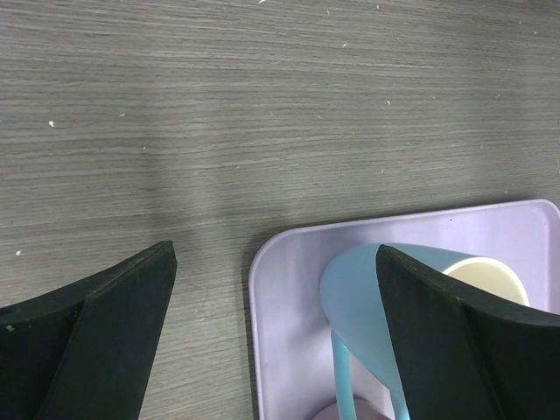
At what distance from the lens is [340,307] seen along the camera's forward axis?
20.7 centimetres

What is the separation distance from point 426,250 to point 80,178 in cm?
19.3

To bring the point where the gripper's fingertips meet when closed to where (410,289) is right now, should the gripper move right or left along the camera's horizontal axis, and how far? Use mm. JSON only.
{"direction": "right", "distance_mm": 44}

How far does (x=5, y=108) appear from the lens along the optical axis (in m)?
0.179

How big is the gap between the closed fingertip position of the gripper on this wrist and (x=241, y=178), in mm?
88

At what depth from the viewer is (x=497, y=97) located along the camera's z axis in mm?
300

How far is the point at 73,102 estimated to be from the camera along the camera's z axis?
190 mm

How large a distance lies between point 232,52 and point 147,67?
0.054m

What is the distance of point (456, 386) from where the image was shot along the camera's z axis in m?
0.082

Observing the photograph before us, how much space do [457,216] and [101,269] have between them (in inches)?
10.63

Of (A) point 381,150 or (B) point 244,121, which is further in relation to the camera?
(A) point 381,150

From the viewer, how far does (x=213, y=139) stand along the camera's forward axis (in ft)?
0.713

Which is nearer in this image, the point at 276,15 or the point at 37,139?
the point at 37,139

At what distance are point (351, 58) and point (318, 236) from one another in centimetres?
13.2

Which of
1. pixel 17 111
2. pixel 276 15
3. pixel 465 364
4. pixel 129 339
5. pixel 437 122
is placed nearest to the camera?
pixel 465 364

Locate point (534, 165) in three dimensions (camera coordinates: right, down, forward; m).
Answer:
(0.240, -0.043, 0.320)

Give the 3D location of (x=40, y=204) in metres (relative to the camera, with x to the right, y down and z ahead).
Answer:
(-0.132, -0.004, 0.187)

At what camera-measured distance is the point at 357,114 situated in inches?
9.92

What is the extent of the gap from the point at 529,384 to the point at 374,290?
0.400ft

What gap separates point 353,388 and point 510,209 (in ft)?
0.694

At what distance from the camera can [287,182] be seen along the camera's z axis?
236 mm

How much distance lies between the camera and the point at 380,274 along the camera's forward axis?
14.4cm

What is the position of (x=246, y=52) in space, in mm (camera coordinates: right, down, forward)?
(-22, -103, 221)

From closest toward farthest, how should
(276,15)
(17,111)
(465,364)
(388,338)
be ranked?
(465,364), (388,338), (17,111), (276,15)

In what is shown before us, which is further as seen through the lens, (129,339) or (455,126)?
(455,126)

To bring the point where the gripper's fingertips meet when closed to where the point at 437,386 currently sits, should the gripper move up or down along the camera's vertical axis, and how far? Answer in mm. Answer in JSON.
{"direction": "down", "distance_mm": 30}

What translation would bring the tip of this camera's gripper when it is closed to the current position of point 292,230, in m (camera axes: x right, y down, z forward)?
(0.010, -0.005, 0.077)
